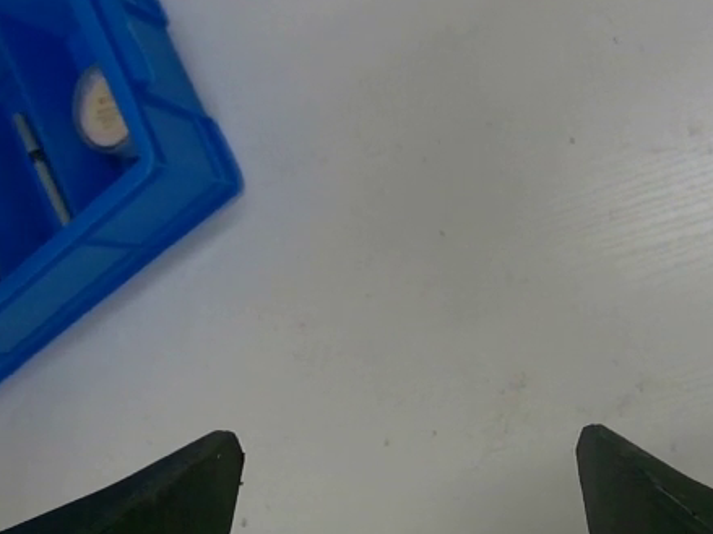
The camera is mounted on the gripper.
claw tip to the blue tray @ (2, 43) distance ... 442 millimeters
